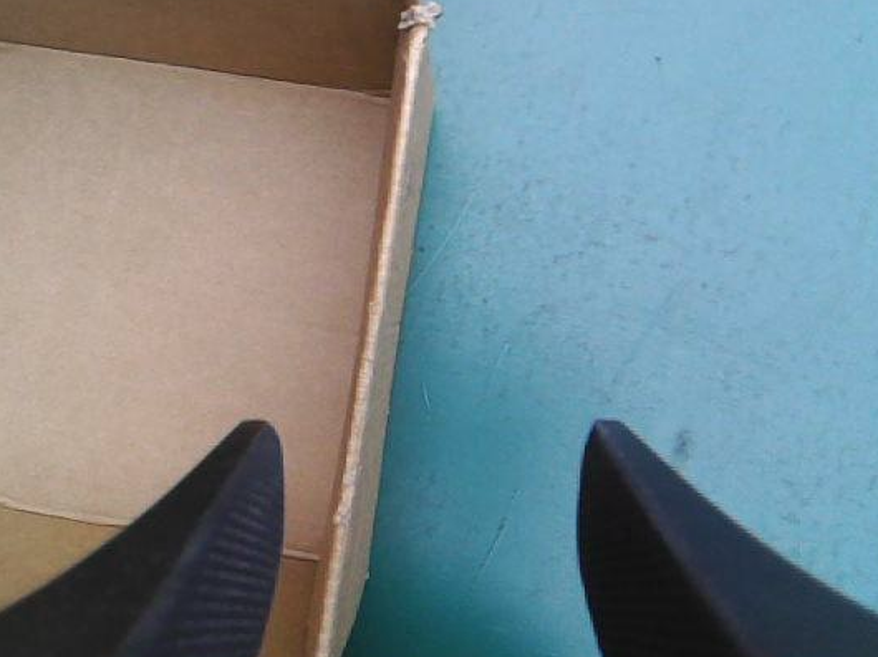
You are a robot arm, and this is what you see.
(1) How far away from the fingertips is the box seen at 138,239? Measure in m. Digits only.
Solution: 0.232
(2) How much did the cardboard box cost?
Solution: Can't tell from the photo.
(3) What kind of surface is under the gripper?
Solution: It is a blue surface with scratches and dark marks on it.
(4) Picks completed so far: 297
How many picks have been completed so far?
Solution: So far, 297 picks have been completed.
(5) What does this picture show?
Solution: An open, empty-looking cardboard box sits on a scuffed blue surface, with two dark gripper fingers reaching in from the bottom of the view.
